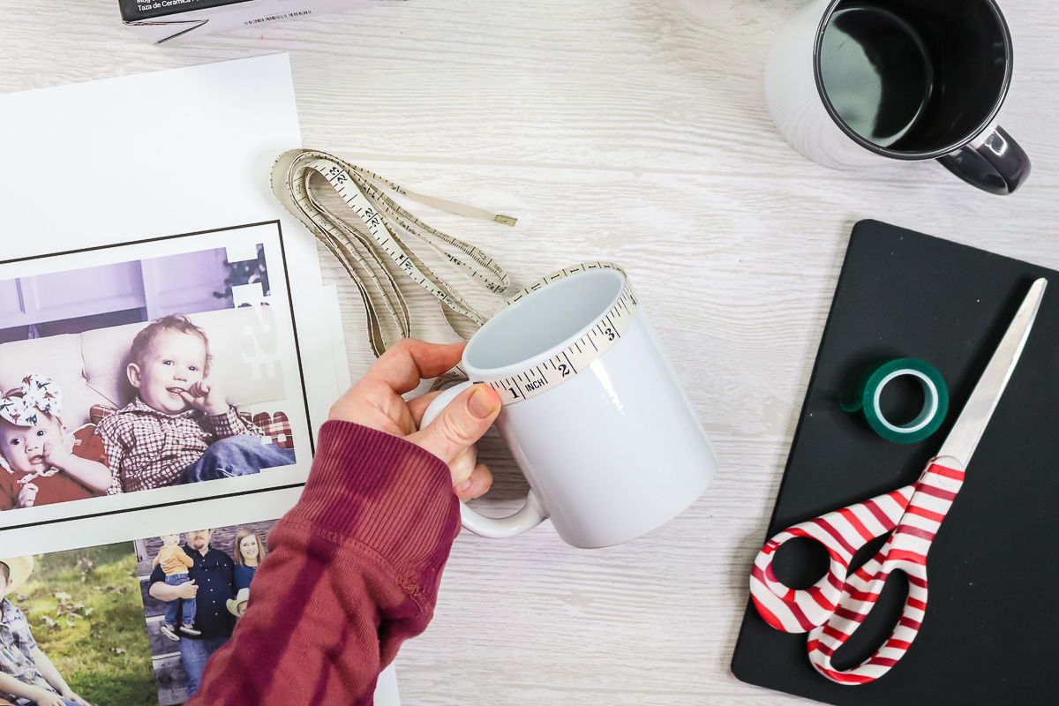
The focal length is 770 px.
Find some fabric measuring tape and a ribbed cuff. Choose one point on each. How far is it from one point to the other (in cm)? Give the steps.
Fabric measuring tape: at (402, 254), depth ≈ 41.3 cm
Ribbed cuff: at (382, 498), depth ≈ 33.0 cm
Difference across the image ≈ 11.6 cm
Depth difference = 41.3 - 33.0 = 8.3 cm
Distance = sqrt(difference across the image^2 + depth difference^2) = sqrt(11.6^2 + 8.3^2) = 14.3 cm
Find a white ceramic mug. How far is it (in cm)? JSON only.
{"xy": [589, 420], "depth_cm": 31.5}
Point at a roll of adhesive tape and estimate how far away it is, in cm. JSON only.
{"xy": [923, 416], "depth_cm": 39.3}
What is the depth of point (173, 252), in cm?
41.3
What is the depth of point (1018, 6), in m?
0.408
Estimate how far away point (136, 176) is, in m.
0.413
